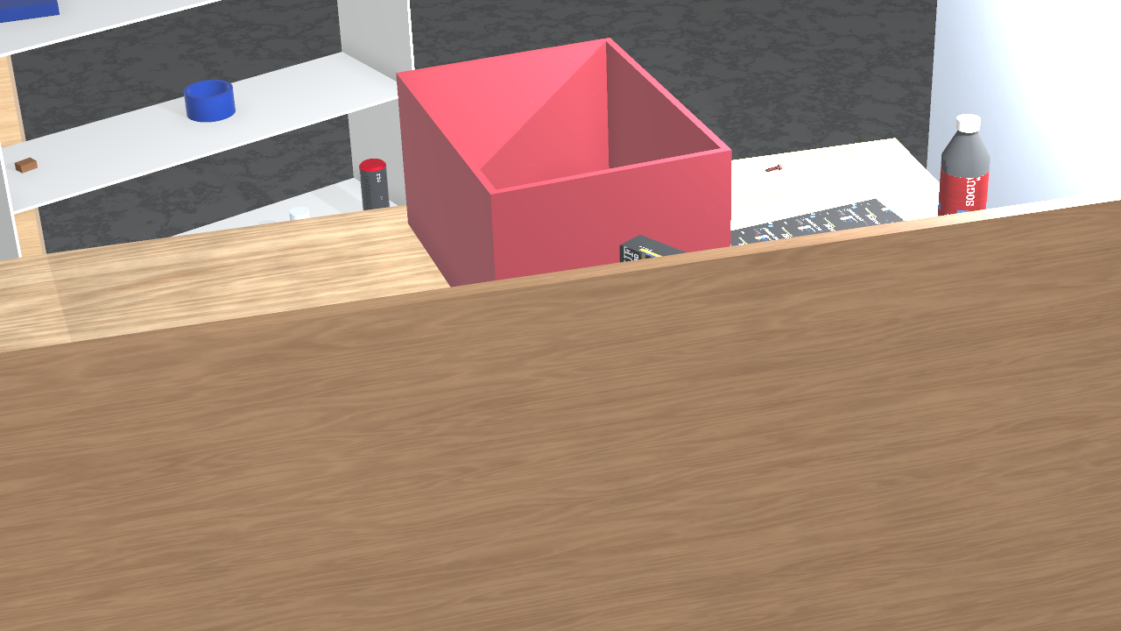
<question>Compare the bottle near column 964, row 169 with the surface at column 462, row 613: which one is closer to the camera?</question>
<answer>The surface at column 462, row 613</answer>
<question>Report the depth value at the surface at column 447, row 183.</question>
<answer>About 7.9 ft</answer>
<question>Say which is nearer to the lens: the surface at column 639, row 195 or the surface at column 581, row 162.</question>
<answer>The surface at column 639, row 195</answer>
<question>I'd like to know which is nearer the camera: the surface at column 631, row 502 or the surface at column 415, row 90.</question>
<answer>The surface at column 631, row 502</answer>
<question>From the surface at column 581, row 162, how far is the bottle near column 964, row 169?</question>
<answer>About 1.7 ft</answer>
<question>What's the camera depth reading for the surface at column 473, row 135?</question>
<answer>About 8.6 ft</answer>
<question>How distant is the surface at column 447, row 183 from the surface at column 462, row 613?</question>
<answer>About 2.3 ft</answer>
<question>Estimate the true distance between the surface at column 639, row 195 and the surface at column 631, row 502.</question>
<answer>About 1.7 ft</answer>
